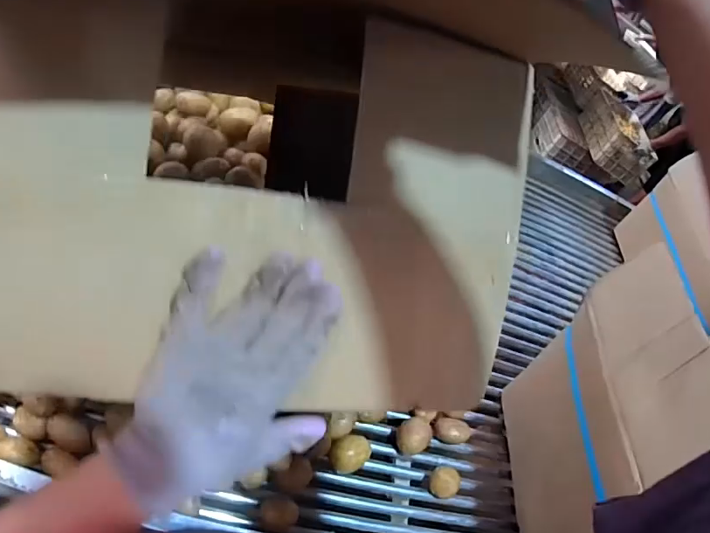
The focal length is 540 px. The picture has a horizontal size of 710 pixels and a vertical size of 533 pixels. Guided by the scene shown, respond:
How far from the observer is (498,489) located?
764 millimetres

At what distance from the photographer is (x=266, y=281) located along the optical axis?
0.319 m

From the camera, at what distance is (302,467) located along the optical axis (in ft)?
2.114

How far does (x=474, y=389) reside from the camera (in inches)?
16.32

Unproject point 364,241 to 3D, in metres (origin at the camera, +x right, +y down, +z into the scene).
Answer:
(0.007, -0.017, 0.372)

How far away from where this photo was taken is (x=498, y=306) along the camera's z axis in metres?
0.406

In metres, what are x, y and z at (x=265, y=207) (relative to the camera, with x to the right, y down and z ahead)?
(-0.057, -0.038, 0.338)

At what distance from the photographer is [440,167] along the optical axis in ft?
1.254

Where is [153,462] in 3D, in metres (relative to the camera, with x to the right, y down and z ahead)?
(-0.112, 0.111, 0.273)

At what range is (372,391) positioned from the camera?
37.6 centimetres

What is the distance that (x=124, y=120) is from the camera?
28.9 cm

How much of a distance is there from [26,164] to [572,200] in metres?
1.330

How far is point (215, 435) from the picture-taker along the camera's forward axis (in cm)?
29.0
